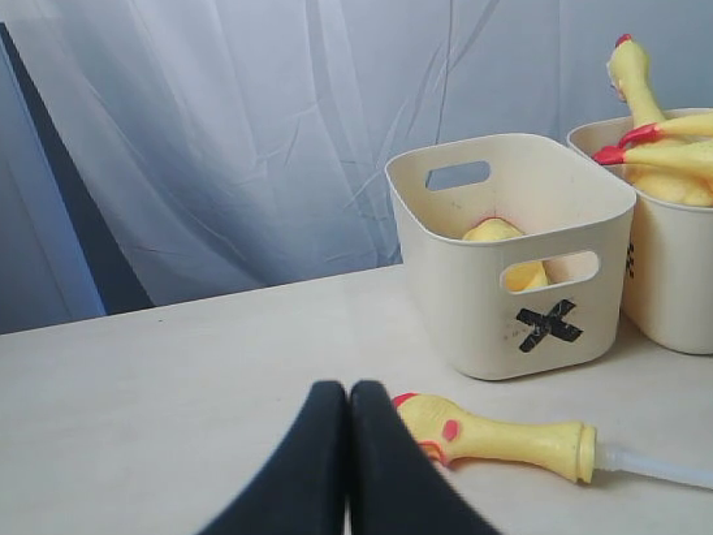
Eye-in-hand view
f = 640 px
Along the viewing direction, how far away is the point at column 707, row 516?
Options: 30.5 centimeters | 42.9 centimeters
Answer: 42.9 centimeters
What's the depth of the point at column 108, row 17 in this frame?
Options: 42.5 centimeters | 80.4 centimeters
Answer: 80.4 centimeters
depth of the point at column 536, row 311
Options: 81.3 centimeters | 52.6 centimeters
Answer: 52.6 centimeters
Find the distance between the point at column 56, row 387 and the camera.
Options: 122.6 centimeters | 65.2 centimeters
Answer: 65.2 centimeters
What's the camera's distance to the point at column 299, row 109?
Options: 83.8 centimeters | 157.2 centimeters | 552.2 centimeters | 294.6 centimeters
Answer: 83.8 centimeters
